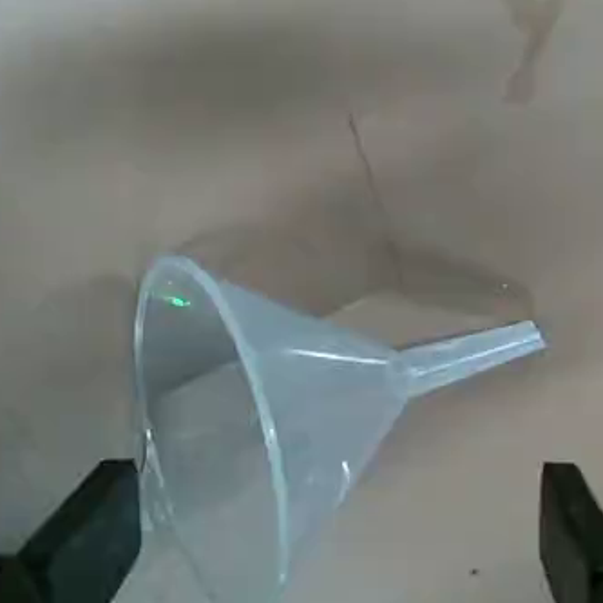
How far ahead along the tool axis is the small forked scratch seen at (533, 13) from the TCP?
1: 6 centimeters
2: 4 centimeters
1: 6 centimeters
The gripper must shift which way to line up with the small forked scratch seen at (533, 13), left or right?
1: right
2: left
1: right
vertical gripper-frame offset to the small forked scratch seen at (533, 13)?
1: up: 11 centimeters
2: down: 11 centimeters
1: up: 11 centimeters
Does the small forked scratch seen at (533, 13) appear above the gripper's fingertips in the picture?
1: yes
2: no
1: yes
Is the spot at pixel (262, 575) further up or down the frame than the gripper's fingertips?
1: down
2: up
1: down
